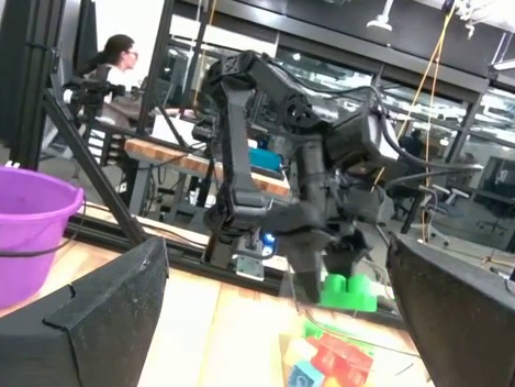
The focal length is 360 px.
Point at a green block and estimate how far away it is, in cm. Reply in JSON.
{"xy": [346, 295], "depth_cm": 43.4}
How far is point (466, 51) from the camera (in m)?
4.10
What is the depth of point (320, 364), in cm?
40.9
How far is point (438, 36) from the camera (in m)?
4.05
